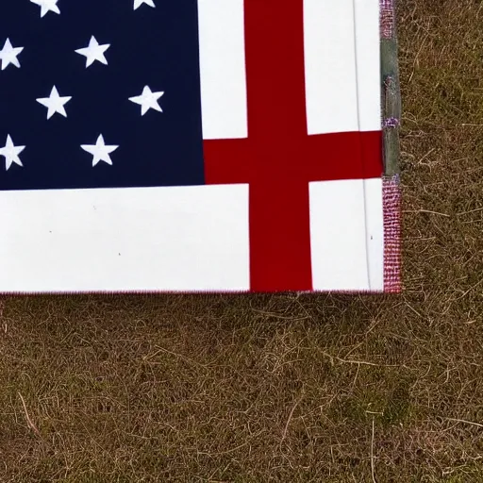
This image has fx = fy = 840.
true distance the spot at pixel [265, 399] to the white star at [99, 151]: 0.51 metres.
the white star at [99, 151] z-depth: 1.40 metres.
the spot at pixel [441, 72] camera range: 1.42 metres.
